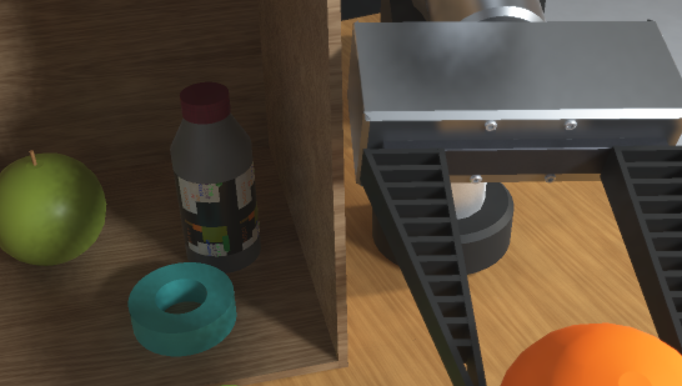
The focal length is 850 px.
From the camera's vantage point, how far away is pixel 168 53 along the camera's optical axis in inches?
24.74

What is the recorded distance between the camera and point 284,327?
520 mm

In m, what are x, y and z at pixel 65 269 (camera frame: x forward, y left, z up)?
(0.570, 0.187, -0.052)

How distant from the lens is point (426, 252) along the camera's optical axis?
0.333 m

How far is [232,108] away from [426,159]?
0.337m

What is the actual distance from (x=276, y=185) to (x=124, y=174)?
0.124m

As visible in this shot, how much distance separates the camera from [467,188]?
1.793ft

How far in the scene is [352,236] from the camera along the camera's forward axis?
60.3 cm

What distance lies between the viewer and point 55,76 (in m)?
0.618

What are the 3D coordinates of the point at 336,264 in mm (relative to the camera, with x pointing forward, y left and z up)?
(454, 2, -38)

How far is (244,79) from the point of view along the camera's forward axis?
2.150 ft

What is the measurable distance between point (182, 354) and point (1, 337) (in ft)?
0.383

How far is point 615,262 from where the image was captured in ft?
1.883

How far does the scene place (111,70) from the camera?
24.62 inches

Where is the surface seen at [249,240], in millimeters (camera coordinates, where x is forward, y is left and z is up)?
(560, 61, -31)
